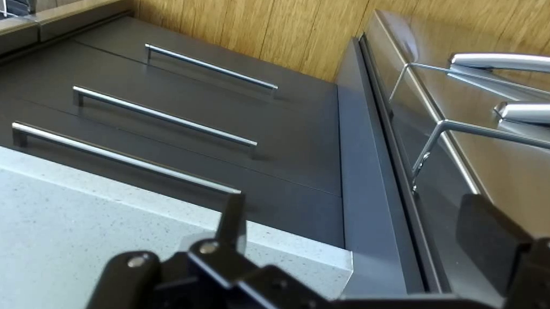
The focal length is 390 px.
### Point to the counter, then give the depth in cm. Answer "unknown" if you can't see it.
(x=36, y=229), 54 cm

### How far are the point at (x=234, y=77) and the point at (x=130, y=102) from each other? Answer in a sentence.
Between the point at (x=234, y=77) and the point at (x=130, y=102), the distance is 37 cm.

